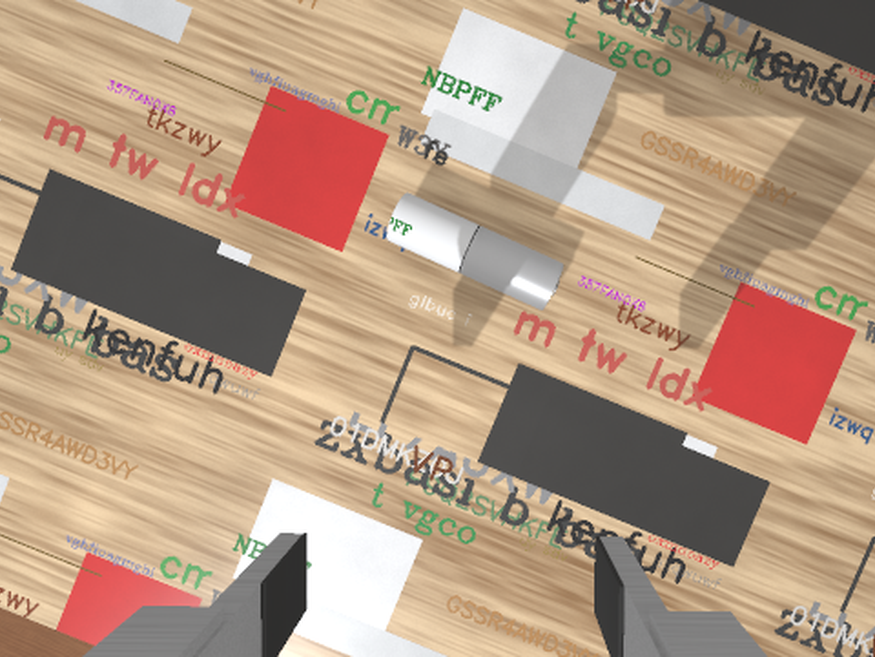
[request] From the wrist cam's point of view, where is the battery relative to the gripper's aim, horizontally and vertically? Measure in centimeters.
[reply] right: 0.6 cm, up: 10.0 cm
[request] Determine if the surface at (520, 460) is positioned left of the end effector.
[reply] no
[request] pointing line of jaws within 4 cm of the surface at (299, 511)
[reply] no
